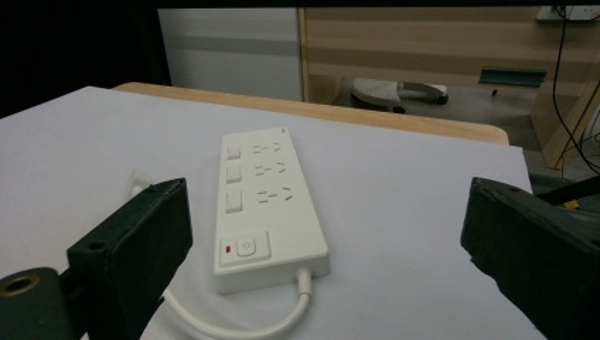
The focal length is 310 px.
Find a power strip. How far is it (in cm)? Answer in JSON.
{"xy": [269, 241], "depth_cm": 23.8}
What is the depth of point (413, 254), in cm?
24.9
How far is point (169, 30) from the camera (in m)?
1.600
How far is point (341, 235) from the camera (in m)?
0.271
